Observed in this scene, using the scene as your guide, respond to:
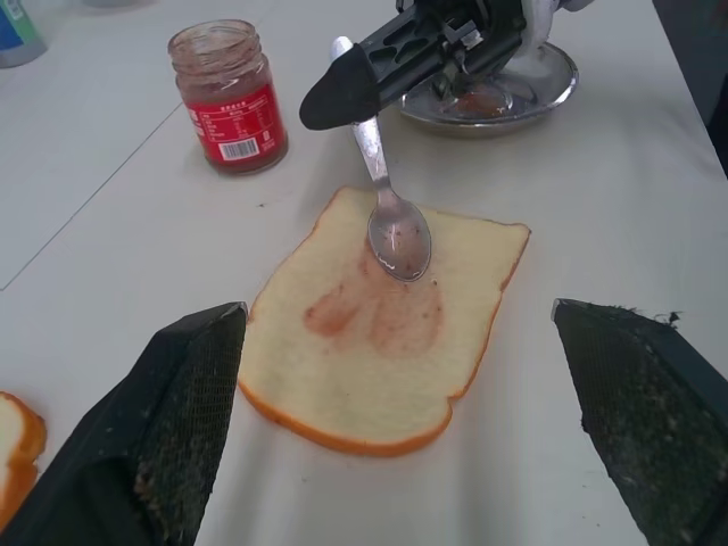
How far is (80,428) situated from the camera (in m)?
0.06

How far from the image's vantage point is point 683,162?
0.883ft

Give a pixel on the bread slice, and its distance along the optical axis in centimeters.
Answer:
[340,365], 19.0 centimeters

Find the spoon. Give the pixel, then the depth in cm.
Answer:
(391,222), 23.3 cm

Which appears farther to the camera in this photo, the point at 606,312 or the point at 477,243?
the point at 477,243

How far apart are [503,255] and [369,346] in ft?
0.27

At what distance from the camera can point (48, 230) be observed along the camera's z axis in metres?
0.28

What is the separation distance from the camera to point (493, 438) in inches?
6.71

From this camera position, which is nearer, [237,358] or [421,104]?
[237,358]

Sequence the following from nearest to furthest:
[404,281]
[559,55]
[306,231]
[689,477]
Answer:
[689,477], [404,281], [306,231], [559,55]

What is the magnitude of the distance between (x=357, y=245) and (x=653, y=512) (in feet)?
0.58

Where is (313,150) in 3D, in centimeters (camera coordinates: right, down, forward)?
(-3.5, -8.8, 31.2)

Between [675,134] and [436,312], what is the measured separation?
8.65 inches

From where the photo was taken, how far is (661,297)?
0.20m

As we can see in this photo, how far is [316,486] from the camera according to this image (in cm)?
16.6

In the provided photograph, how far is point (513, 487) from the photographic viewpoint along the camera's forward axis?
6.24 inches

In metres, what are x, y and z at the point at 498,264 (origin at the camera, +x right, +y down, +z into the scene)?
(0.066, -0.006, 0.219)

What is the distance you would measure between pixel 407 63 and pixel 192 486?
209 millimetres

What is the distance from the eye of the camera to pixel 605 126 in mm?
299

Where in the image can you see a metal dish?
(535, 98)
